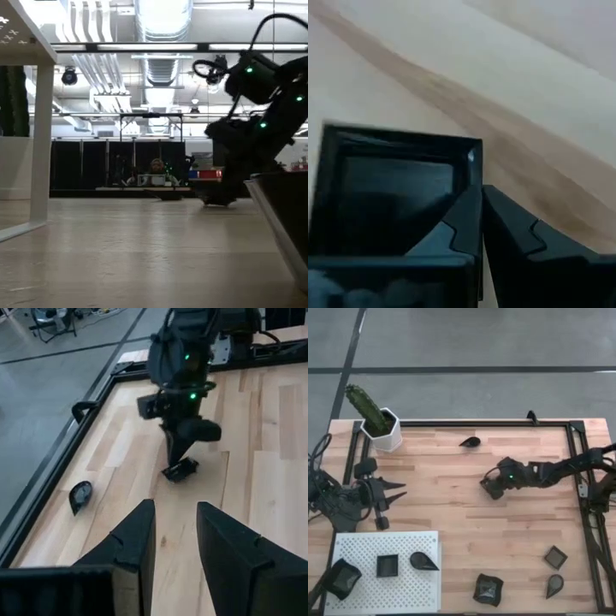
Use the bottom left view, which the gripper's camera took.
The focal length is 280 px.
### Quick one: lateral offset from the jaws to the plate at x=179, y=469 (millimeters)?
36 mm right

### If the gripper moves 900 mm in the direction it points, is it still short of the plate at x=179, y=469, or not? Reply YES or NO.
NO

